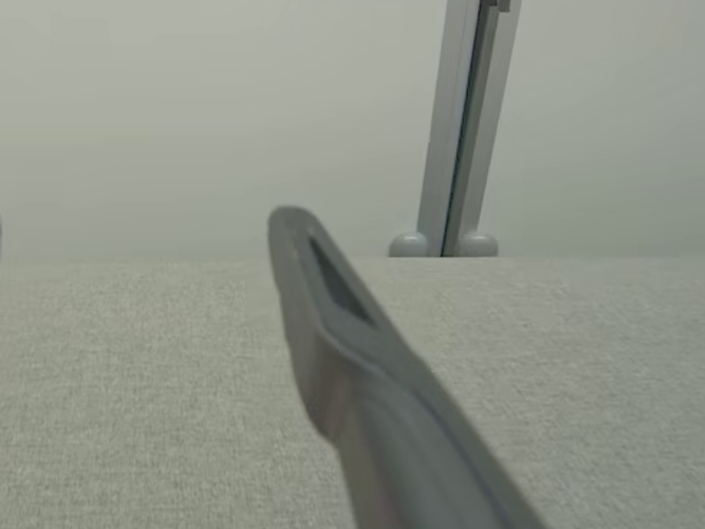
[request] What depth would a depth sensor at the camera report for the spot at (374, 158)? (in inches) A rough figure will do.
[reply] roughly 29 inches
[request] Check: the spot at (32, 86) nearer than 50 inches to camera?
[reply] yes
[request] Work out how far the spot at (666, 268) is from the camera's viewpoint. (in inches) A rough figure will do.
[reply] roughly 20 inches
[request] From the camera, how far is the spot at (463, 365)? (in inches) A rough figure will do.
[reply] roughly 15 inches
